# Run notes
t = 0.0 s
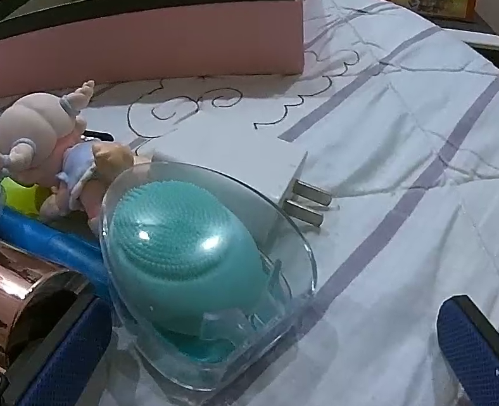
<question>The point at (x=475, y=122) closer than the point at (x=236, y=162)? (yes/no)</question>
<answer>No.</answer>
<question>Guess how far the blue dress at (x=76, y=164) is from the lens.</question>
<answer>14.0 cm.</answer>
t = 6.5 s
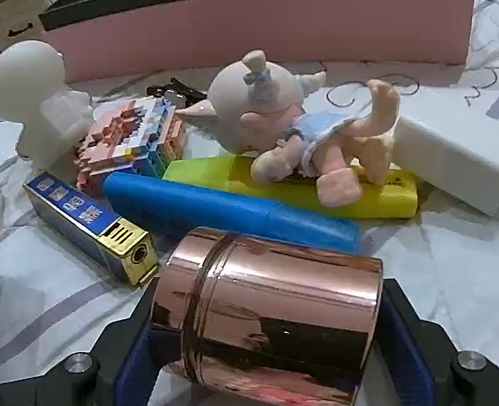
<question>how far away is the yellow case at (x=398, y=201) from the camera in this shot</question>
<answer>13.6 cm.</answer>
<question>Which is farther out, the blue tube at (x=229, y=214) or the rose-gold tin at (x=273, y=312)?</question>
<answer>The blue tube.</answer>
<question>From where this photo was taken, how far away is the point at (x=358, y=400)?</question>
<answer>10.1 cm.</answer>
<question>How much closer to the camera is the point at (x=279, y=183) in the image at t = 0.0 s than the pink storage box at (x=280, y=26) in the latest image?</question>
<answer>6.8 cm.</answer>
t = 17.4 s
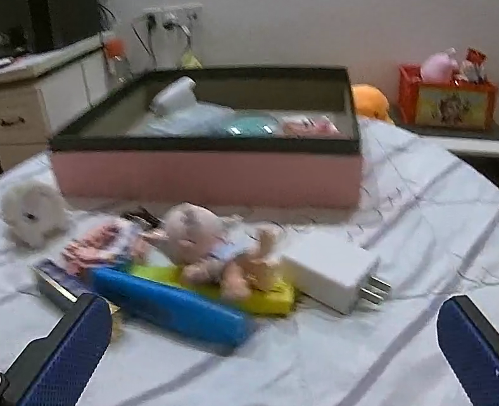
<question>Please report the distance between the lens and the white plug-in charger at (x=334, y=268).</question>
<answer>21.4 cm.</answer>
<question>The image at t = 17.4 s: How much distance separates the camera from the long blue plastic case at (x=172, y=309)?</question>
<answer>20.7 cm.</answer>
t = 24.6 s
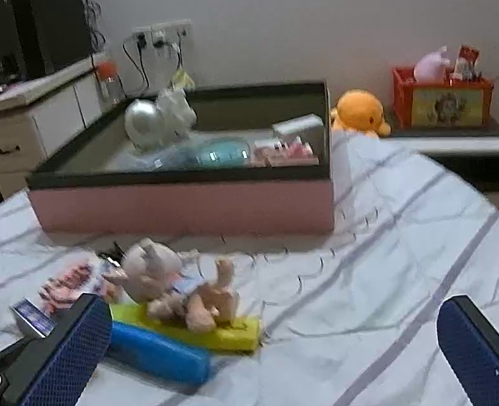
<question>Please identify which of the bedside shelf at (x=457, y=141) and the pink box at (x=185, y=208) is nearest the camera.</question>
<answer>The pink box.</answer>
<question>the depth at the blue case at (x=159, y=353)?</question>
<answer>19.7 cm.</answer>
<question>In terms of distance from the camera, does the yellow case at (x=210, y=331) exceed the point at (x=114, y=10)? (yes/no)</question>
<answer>No.</answer>
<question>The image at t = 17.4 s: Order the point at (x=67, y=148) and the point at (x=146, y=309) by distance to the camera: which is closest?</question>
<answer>The point at (x=146, y=309).</answer>
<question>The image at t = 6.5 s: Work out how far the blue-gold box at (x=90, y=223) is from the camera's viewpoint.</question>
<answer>14.5 cm.</answer>
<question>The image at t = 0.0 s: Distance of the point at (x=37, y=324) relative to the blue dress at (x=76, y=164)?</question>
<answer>6.5 cm.</answer>
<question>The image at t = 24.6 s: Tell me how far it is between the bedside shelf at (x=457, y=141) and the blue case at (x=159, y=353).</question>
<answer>114.4 cm.</answer>
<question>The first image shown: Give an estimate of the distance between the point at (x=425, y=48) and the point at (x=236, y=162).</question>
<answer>18.1 cm.</answer>
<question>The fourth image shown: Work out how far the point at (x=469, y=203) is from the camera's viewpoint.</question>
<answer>29.4 cm.</answer>
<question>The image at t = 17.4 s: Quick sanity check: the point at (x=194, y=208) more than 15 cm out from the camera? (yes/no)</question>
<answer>Yes.</answer>
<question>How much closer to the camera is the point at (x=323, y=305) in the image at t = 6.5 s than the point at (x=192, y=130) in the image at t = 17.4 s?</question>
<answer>29.4 cm.</answer>
